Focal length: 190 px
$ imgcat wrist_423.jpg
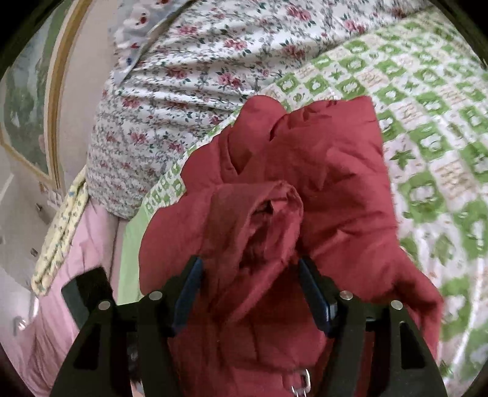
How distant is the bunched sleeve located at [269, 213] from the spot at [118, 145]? 53.4 centimeters
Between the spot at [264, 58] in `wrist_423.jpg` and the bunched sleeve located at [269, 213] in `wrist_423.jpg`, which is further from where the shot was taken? the spot at [264, 58] in `wrist_423.jpg`
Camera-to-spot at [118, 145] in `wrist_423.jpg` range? 43.3 centimeters
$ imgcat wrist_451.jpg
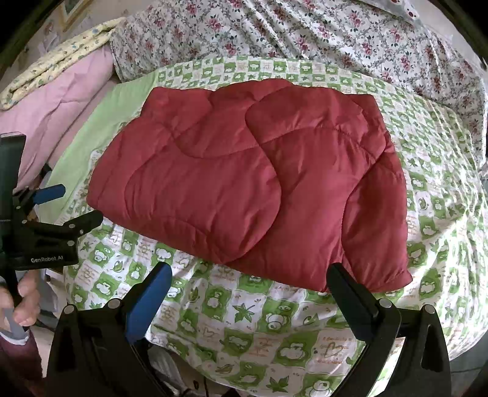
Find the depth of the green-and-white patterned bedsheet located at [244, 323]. 19.0 centimeters
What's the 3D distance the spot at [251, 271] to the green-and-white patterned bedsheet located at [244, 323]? 7.6 centimeters
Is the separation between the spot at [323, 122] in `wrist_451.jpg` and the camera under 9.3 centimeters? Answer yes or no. no
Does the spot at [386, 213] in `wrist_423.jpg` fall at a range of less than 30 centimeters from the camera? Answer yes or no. yes
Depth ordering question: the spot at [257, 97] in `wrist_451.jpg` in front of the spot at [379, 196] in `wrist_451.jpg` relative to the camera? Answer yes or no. no
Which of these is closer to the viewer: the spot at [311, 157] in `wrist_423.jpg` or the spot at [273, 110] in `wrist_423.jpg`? the spot at [311, 157] in `wrist_423.jpg`
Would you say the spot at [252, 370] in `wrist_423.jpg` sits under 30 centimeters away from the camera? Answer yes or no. yes
